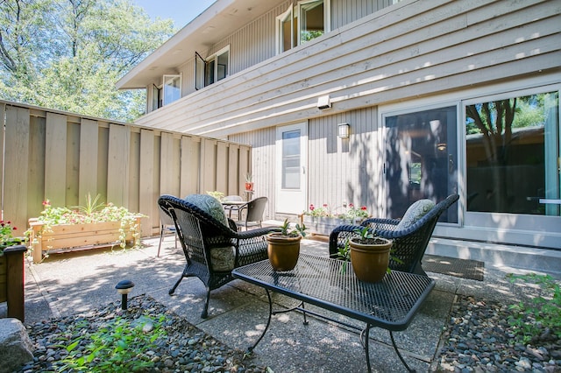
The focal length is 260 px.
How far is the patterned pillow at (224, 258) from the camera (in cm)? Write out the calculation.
Endpoints: (222, 247), (222, 271)
Physical span: about 20.3 cm
Apparent span = 271 - 247 = 24 px
Depth = focal length * physical span / apparent span = 260 * 20.3 / 24 = 219.9 cm
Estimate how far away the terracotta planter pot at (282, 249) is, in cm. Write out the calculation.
Endpoints: (278, 232), (279, 271)
Physical span: about 24.8 cm
Apparent span = sqrt((279 - 278)^2 + (271 - 232)^2) = 39 px
Depth = focal length * physical span / apparent span = 260 * 24.8 / 39 = 165.3 cm
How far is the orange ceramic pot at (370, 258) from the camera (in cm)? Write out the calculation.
Endpoints: (375, 239), (375, 282)
Physical span: about 23.9 cm
Apparent span = 282 - 239 = 43 px
Depth = focal length * physical span / apparent span = 260 * 23.9 / 43 = 144.5 cm
